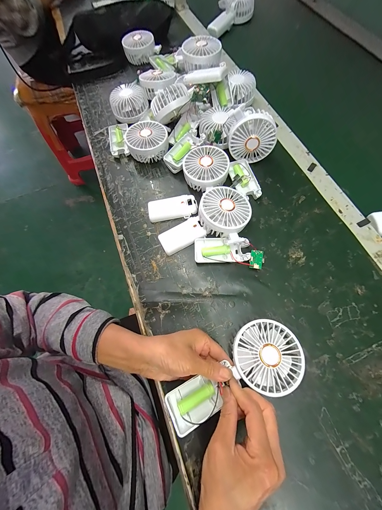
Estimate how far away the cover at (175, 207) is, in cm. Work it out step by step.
Endpoints: (148, 213), (197, 204)
Physical size: about 9.7 cm
Apparent size = sqrt((197 - 148)^2 + (213 - 204)^2) = 50 px
Focal length: about 190 px
Distance from the camera = focal length * physical size / apparent size = 190 * 9.7 / 50 = 36.9 cm
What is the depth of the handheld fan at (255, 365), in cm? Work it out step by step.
Endpoints: (164, 401), (301, 345)
Physical size: about 18.7 cm
Apparent size = sqrt((301 - 164)^2 + (401 - 345)^2) = 148 px
Distance from the camera = focal length * physical size / apparent size = 190 * 18.7 / 148 = 24.0 cm
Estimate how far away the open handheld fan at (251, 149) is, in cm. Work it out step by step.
Endpoints: (261, 110), (237, 190)
Physical size: about 15.3 cm
Apparent size = sqrt((261 - 237)^2 + (190 - 110)^2) = 84 px
Distance from the camera = focal length * physical size / apparent size = 190 * 15.3 / 84 = 34.6 cm
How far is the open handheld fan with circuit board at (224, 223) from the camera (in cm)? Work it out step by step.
Endpoints: (225, 186), (225, 263)
Physical size: about 13.2 cm
Apparent size = 263 - 186 = 77 px
Distance from the camera = focal length * physical size / apparent size = 190 * 13.2 / 77 = 32.6 cm
